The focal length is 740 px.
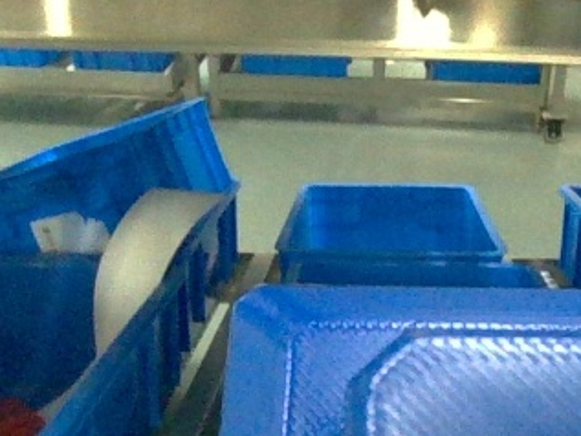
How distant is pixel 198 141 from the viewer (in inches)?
47.83

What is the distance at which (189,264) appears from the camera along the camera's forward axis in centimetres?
97.5

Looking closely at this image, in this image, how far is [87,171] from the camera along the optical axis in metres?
1.06

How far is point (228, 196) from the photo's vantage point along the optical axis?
3.681ft

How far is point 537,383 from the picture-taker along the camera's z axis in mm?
61

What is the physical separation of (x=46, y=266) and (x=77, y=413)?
0.40 metres

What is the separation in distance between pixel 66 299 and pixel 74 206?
0.14m

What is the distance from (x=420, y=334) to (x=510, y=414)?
10 millimetres

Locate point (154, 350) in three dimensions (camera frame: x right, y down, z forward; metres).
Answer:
(-0.148, 0.148, 0.829)

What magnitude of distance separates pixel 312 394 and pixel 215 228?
102.9 centimetres

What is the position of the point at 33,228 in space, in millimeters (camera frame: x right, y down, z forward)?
(-334, 16, 1027)

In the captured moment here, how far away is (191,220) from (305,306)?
3.062ft

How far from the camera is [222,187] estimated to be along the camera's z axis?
47.98 inches

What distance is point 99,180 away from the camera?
3.511 ft

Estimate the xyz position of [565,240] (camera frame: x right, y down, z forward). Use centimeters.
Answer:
(42.5, 3.4, 111.2)

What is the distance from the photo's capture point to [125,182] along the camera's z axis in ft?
3.59

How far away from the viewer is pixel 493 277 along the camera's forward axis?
0.92 m
